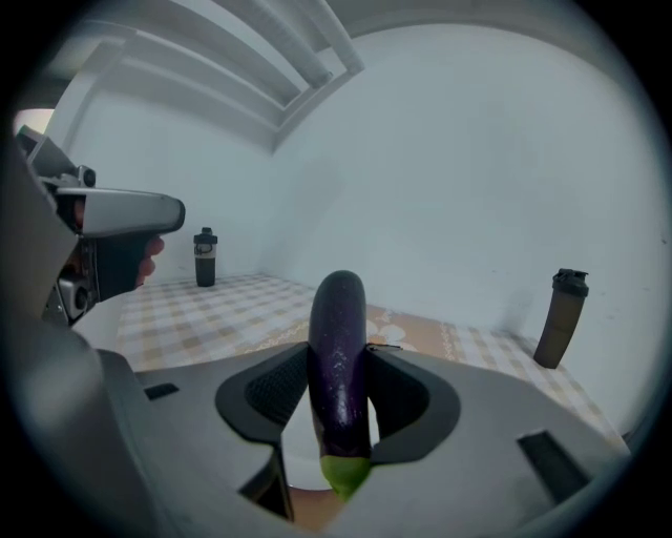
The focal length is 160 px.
<question>Please compare the eggplant near (338,348) and point (479,326) and say which is nearer to the camera.</question>
<answer>The eggplant near (338,348).</answer>
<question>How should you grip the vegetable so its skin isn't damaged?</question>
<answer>Gently, with light, even pressure</answer>
<question>what depth is the checked tablecloth near (210,310) at
Give it in cm.</question>
<answer>34.6 cm.</answer>
<question>How far away does point (341,254) sit from the point where this was shot, in cm?</question>
<answer>59.5 cm.</answer>
<question>Which is closer to where the photo was taken from, point (477,189) or point (357,348)?</question>
<answer>Point (357,348).</answer>
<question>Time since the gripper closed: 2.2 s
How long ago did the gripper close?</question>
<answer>2.2 s</answer>
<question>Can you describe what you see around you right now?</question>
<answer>My gripper is holding an eggplant above a table covered with a cloth. Two dark bottles with lids stand on the table near plain white walls. Another gripper device, with a hand on it, is visible at the left.</answer>
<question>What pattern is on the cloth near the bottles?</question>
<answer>A checked pattern</answer>
